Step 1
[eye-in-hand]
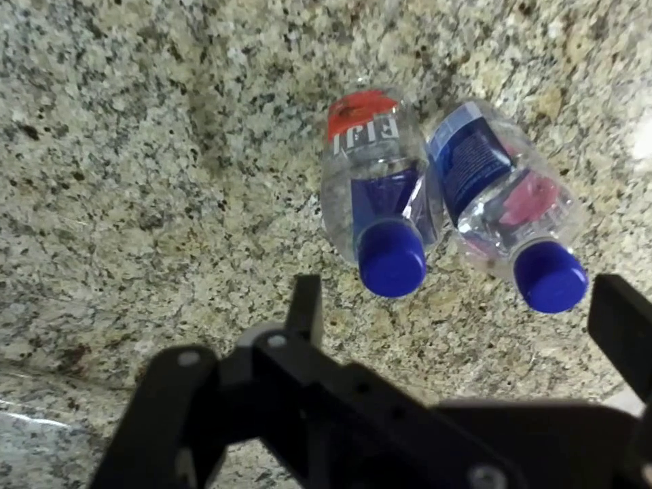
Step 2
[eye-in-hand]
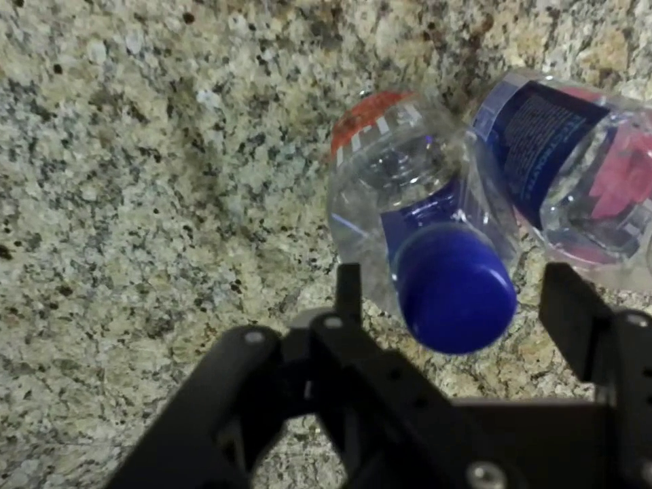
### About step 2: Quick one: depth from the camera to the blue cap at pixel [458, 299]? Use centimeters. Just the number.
12.4

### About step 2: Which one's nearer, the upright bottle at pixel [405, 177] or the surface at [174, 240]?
upright bottle at pixel [405, 177]

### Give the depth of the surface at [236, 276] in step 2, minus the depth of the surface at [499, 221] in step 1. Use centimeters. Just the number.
7.1

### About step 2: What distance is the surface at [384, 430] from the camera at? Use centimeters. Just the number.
8.6

